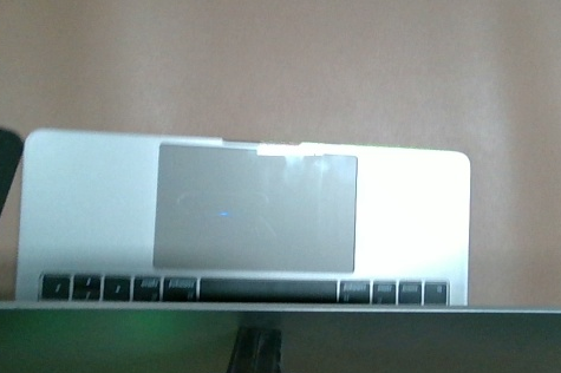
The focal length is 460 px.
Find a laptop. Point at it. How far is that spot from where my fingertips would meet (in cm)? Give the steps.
Where the fingertips would meet: pixel (259, 357), depth ≈ 16.4 cm
Laptop: pixel (134, 217), depth ≈ 30.0 cm
Ahead = object depth − fingertip depth = 30.0 − 16.4 = 13.6 cm
Right of the fingertips ≈ -9.1 cm
Down from the fingertips ≈ -4.0 cm
Straight-line distance = √(ahead² + right² + down²) = √(13.6² + (-9.1)² + (-4.0)²) = 16.8 cm
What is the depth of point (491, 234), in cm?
33.5
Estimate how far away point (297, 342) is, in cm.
17.0
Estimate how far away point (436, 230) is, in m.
0.326
